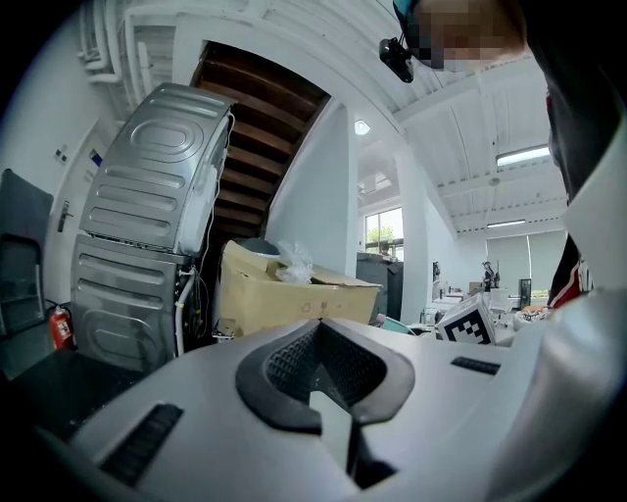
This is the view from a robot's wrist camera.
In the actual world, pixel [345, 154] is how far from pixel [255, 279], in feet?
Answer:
4 ft
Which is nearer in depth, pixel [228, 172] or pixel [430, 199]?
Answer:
pixel [228, 172]
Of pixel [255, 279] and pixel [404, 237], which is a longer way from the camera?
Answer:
pixel [404, 237]
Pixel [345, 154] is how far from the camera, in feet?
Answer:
3 ft
